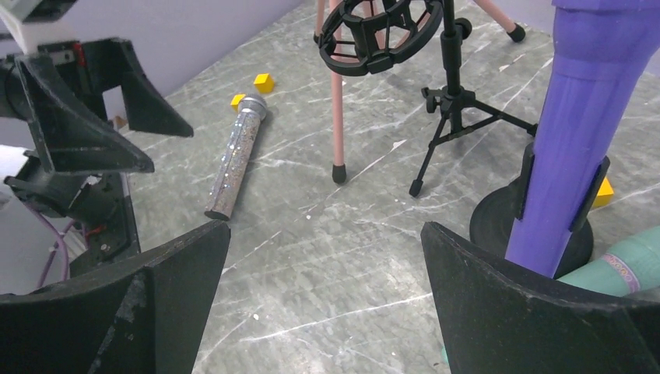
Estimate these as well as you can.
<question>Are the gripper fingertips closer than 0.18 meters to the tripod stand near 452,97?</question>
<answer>no</answer>
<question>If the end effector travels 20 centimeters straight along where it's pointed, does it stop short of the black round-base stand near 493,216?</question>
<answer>no</answer>
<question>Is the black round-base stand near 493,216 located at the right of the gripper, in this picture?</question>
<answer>yes</answer>
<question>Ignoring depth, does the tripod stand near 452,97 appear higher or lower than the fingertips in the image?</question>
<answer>higher</answer>
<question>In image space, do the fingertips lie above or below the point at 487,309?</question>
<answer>above</answer>
